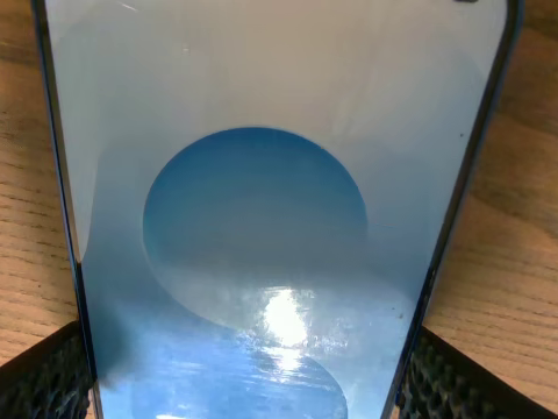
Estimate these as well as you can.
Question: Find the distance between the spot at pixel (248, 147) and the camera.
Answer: 6.8 centimeters.

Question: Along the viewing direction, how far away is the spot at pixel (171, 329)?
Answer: 8.3 centimeters.

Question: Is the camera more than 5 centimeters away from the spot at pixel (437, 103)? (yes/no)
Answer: Yes.

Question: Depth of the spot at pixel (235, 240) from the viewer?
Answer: 7.5 centimeters.

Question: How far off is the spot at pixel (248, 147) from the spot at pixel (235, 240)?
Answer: 1.9 centimeters.

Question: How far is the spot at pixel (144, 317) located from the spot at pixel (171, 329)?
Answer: 0.7 centimeters.

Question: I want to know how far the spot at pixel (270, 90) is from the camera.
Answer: 6.5 centimeters.

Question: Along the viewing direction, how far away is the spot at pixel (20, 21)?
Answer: 6.2 centimeters.

